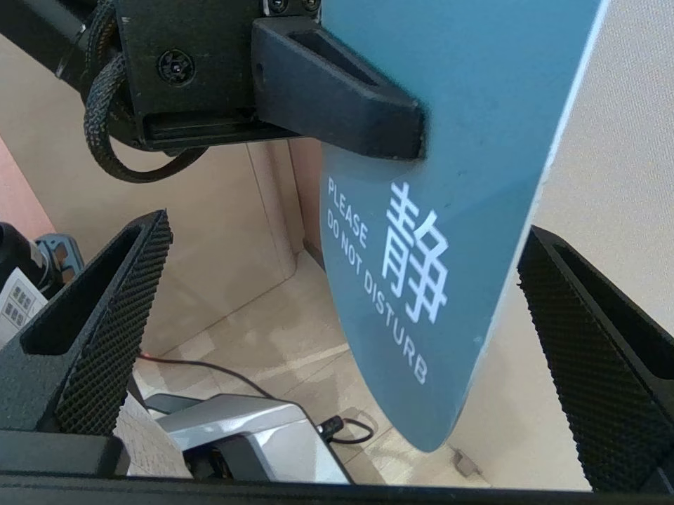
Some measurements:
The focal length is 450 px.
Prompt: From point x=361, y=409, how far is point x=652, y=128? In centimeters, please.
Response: ~77.4 centimeters

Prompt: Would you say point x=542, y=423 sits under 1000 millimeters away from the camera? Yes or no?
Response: Yes

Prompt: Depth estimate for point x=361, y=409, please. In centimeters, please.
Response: Roughly 92.4 centimeters from the viewpoint.

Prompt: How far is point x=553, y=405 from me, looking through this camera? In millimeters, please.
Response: It's about 518 millimeters away.

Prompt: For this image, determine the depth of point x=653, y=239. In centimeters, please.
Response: Somewhere near 30.5 centimeters.

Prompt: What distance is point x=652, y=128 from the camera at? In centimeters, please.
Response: Around 26.7 centimeters.

